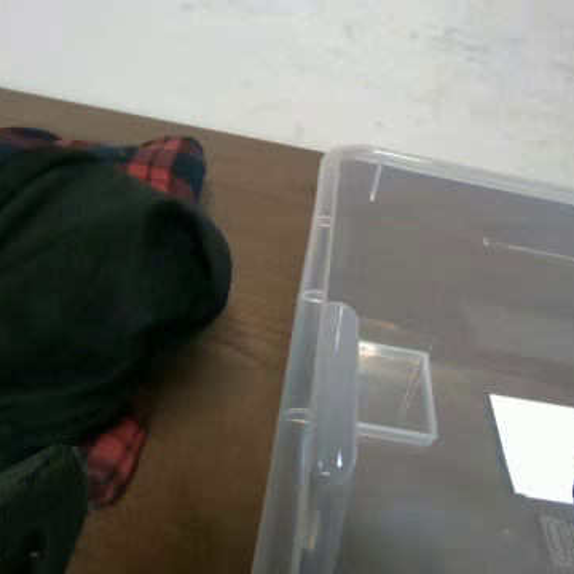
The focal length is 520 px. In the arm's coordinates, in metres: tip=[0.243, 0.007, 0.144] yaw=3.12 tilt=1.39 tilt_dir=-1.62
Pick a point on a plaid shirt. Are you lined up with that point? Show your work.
Plaid shirt: pixel (163, 161)
Going straight down, the gripper lands at: (287, 559)
Gap right in the image ≈ -0.100 m
Gap up in the image ≈ 0.299 m
Image right, in the arm's axes = (cos(yaw), sin(yaw)) = (cos(3.12), sin(3.12)) = (-1.000, 0.022)
Image up, in the arm's axes = (-sin(yaw), cos(yaw)) = (-0.022, -1.000)
Move = gap right · image right + gap up · image up = -0.100 · (-1.000, 0.022) + 0.299 · (-0.022, -1.000) = (0.093, -0.301) m
New position = tip + move = (0.243, 0.007) + (0.093, -0.301) = (0.336, -0.294) m
Distance to move = √(0.093² + (-0.301)²) = 0.315 m
Lined up (within 0.02 m)? 0.315 ≥ 0.02, so no
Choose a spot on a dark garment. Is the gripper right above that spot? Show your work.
Dark garment: pixel (18, 278)
Going straight down, the gripper lands at: (287, 559)
Gap right in the image ≈ -0.126 m
Gap up in the image ≈ 0.134 m
Image right, in the arm's axes = (cos(yaw), sin(yaw)) = (cos(3.12), sin(3.12)) = (-1.000, 0.022)
Image up, in the arm's axes = (-sin(yaw), cos(yaw)) = (-0.022, -1.000)
Move = gap right · image right + gap up · image up = -0.126 · (-1.000, 0.022) + 0.134 · (-0.022, -1.000) = (0.123, -0.137) m
New position = tip + move = (0.243, 0.007) + (0.123, -0.137) = (0.366, -0.130) m
Distance to move = √(0.123² + (-0.137)²) = 0.184 m
Lined up (within 0.02 m)? 0.184 ≥ 0.02, so no
